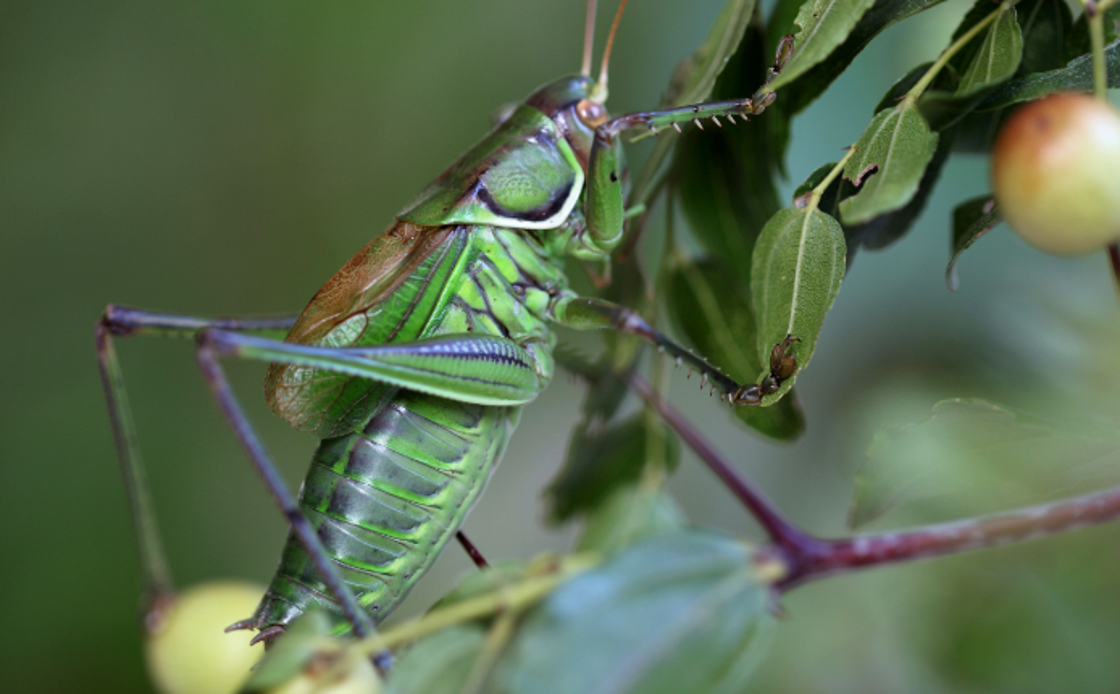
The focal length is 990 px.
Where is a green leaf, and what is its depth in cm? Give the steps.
Position in the image: (731, 165)
Opposite edges: (718, 255), (754, 23)
Size in pixels = sqrt((754 - 718)^2 + (255 - 23)^2) = 235 px
Actual size ≈ 1.7 cm
Distance = focal length * actual size / size in pixels = 990 * 1.7 / 235 = 7.2 cm
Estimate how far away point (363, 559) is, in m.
0.069
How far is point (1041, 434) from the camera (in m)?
0.051
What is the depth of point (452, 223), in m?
0.077
